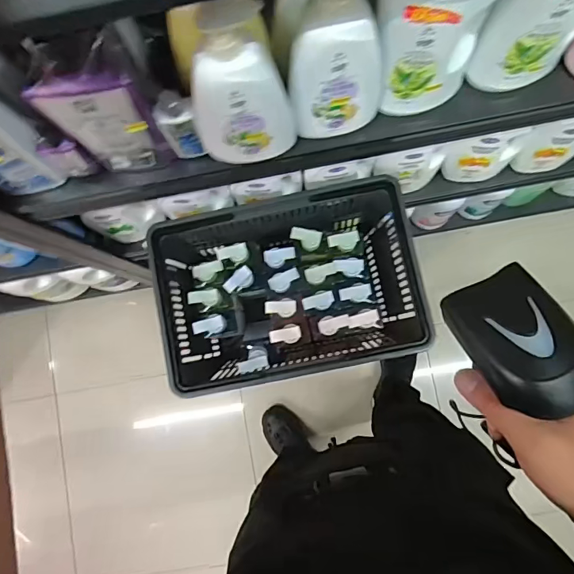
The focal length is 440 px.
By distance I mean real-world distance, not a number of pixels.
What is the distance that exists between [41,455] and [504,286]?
1.524 metres

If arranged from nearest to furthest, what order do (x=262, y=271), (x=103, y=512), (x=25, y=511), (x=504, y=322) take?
(x=504, y=322) → (x=262, y=271) → (x=25, y=511) → (x=103, y=512)

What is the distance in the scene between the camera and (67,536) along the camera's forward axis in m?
1.404

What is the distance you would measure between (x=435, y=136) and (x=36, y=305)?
4.187 feet

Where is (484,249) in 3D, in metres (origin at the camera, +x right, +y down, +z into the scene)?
(0.771, -0.147, 1.719)

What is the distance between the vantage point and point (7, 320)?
128.9 cm

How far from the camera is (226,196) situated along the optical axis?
2.866ft

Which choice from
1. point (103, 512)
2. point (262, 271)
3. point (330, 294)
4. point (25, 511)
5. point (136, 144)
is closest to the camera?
point (136, 144)

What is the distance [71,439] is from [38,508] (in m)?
0.214

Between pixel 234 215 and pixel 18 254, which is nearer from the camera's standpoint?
pixel 234 215

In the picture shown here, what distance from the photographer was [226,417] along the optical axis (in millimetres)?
1476

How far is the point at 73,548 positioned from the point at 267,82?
156.8 cm

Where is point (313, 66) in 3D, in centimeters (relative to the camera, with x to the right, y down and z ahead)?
(2.7, -22.5, 44.9)

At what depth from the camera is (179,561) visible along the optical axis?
4.995ft

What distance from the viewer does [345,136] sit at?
617 millimetres

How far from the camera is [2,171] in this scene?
1.780 feet

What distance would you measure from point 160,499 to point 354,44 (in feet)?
5.214

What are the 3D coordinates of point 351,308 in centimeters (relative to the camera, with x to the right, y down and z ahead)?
(12.6, 4.2, 85.8)

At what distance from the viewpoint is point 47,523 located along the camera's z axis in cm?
137.6

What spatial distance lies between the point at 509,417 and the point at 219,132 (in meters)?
0.410

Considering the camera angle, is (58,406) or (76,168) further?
(58,406)

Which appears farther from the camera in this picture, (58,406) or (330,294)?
(58,406)

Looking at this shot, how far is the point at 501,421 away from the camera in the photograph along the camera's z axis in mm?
301
